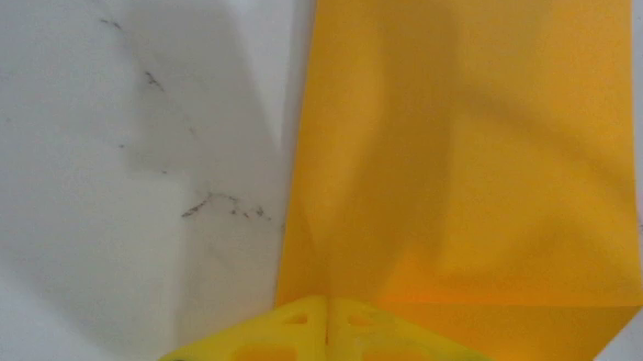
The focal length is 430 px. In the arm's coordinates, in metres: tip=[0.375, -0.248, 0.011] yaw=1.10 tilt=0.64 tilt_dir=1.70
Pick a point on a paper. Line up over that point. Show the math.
Paper: at (462, 193)
Going straight down, the gripper lands at: (327, 319)
Gap right in the image ≈ 0.037 m
Gap up in the image ≈ 0.026 m
Image right, in the arm's axes = (cos(yaw), sin(yaw)) = (cos(1.10), sin(1.10)) = (0.454, 0.891)
Image up, in the arm's axes = (-sin(yaw), cos(yaw)) = (-0.891, 0.454)
Move = gap right × image right + gap up × image up = 0.037 × (0.454, 0.891) + 0.026 × (-0.891, 0.454) = (-0.006, 0.045) m
Goal = tip + move = (0.375, -0.248) + (-0.006, 0.045) = (0.369, -0.203) m
Length of the move = √((-0.006)² + 0.045²) = 0.045 m
Lined up before the move (within 0.02 m)? 0.045 ≥ 0.02, so no
